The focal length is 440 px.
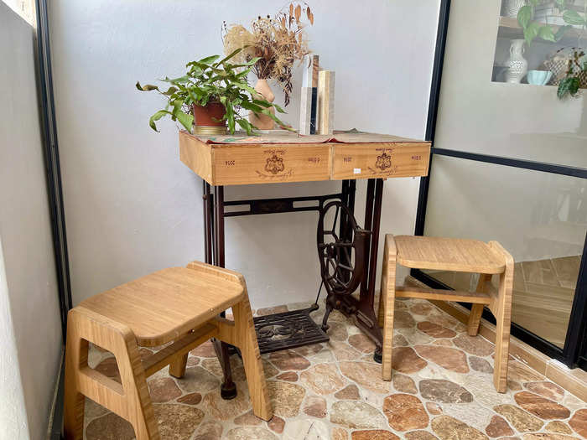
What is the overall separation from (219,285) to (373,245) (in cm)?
82

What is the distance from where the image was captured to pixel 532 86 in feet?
6.54

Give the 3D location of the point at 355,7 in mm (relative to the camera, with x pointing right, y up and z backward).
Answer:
(318, 1095, -2275)

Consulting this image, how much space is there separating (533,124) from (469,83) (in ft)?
1.68

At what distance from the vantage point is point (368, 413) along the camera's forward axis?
5.44 feet

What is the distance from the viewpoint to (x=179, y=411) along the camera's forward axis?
1646 mm

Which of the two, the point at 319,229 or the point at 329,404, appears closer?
the point at 329,404

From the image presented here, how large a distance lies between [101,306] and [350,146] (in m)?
1.01

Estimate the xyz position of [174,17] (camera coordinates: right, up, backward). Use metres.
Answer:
(-0.53, 0.91, -1.98)

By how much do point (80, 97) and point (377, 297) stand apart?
1.91 m

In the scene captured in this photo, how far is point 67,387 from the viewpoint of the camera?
137 cm

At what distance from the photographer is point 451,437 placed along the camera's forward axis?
154 centimetres

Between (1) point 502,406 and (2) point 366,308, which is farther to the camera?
(2) point 366,308

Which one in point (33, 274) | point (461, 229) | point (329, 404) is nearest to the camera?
point (33, 274)

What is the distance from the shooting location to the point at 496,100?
2.20 meters

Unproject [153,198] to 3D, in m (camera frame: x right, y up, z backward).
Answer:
(-0.68, 0.11, -2.14)

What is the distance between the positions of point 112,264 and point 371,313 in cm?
127

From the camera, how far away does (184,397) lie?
5.65 feet

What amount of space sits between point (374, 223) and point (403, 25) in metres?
1.16

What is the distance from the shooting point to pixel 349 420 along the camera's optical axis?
5.31 feet

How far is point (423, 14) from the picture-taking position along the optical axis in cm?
243

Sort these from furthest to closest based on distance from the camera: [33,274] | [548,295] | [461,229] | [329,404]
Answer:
[461,229] → [548,295] → [329,404] → [33,274]
